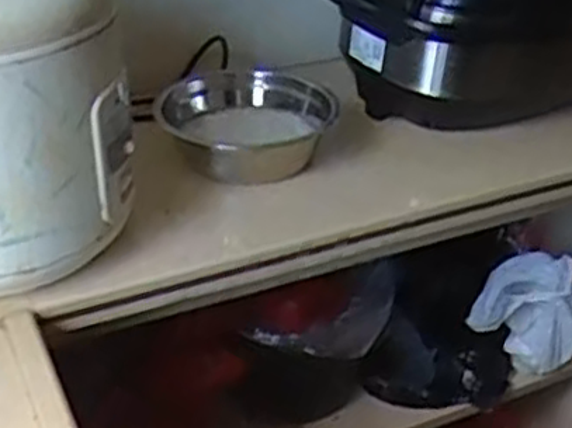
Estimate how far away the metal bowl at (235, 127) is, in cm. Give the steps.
Edge pixels: (153, 112), (339, 112)
Actual span ~ 20.3 cm
Apparent span = 339 - 153 = 186 px
Focal length ~ 900 px
Distance = focal length * actual span / apparent span = 900 * 20.3 / 186 = 98.2 cm
